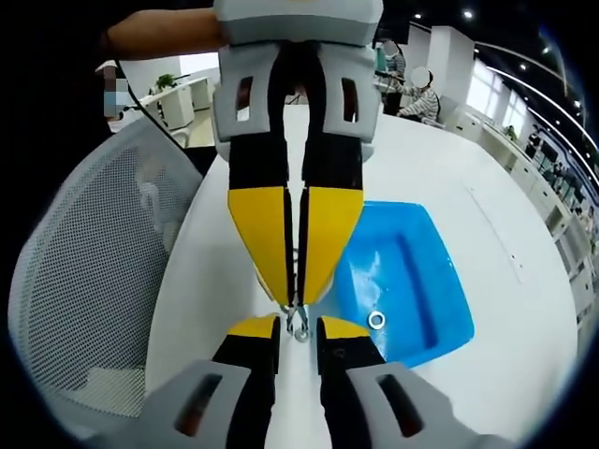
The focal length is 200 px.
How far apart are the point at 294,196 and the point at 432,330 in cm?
25.3

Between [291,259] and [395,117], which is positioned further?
[395,117]

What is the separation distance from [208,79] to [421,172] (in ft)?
13.566

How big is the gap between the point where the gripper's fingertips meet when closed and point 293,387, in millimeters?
76

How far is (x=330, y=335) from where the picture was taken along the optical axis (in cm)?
8.2

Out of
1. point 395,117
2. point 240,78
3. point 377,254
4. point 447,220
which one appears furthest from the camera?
point 395,117

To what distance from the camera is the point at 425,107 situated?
143.1 cm

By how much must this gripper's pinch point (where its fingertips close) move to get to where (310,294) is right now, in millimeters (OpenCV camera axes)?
(0, -36, -50)

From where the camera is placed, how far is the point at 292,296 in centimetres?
7.8

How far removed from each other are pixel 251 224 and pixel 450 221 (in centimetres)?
34.3

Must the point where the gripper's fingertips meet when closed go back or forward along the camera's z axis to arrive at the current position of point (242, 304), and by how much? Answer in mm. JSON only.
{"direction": "forward", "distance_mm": 54}

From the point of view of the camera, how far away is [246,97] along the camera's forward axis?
0.074m

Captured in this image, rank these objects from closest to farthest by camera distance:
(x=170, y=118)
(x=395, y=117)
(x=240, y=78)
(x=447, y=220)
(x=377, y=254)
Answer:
(x=240, y=78) < (x=377, y=254) < (x=447, y=220) < (x=395, y=117) < (x=170, y=118)

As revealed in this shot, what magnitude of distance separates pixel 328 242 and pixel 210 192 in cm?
27.6

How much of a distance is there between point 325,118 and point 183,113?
348.5 cm

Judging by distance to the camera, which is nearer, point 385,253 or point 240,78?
point 240,78

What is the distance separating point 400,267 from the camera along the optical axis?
0.694ft

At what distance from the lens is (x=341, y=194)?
2.78 inches

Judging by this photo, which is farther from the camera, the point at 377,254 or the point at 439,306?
the point at 377,254

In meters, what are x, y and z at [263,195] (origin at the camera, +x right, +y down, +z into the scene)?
(-0.013, -0.012, 0.069)

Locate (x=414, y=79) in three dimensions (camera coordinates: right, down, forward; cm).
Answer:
(122.3, -162.0, 141.2)

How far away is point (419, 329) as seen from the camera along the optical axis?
0.160 meters

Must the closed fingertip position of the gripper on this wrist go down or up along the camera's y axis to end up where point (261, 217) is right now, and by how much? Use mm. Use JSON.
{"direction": "up", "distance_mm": 66}

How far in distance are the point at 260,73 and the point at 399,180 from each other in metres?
0.337

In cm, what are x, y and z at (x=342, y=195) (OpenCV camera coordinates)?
(1.5, -1.2, 7.1)

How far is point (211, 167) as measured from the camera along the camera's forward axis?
0.338 metres

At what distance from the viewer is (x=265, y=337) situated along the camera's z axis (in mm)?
82
